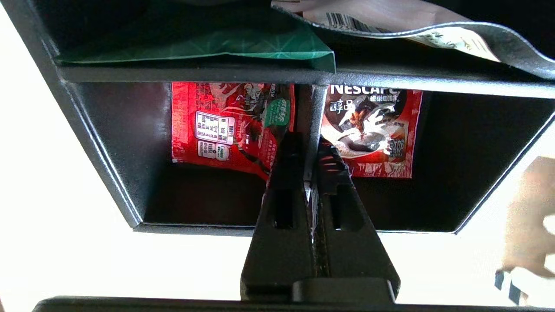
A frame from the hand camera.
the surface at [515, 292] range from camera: 73.3 centimetres.
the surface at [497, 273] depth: 73.5 centimetres.
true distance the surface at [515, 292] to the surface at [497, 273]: 6.5 centimetres.
